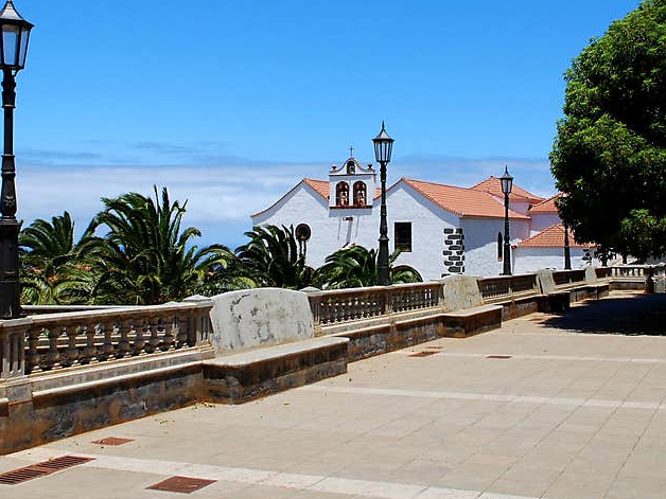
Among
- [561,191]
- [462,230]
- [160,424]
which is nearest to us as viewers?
[160,424]

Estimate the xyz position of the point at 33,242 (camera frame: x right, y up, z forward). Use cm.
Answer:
(-932, 23, 2704)

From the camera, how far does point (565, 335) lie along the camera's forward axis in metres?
20.6

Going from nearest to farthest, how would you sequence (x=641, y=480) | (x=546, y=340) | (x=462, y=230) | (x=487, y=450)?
(x=641, y=480), (x=487, y=450), (x=546, y=340), (x=462, y=230)

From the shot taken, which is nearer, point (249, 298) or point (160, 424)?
point (160, 424)

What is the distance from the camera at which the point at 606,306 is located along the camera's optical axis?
30.5 m

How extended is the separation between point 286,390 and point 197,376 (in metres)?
1.61

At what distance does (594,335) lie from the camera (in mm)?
20708

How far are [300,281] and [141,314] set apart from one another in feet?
54.1

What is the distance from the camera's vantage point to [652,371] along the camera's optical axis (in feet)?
46.4

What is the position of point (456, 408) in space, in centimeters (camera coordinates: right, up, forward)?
(157, -202, 1080)

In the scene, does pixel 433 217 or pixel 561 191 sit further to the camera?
pixel 433 217

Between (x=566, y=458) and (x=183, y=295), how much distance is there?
50.2ft

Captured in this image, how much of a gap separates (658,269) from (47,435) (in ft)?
129

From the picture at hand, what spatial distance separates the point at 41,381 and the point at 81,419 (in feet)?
2.19

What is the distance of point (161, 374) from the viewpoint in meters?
10.5

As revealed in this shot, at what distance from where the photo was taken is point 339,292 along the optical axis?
1524 centimetres

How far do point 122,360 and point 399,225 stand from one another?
154 feet

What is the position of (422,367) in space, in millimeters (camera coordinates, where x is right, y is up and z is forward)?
(1569, -2059, 14910)

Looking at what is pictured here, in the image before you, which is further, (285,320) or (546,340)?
(546,340)

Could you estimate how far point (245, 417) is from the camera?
33.9 feet

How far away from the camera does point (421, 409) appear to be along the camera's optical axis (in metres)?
10.8

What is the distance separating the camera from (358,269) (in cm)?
2860
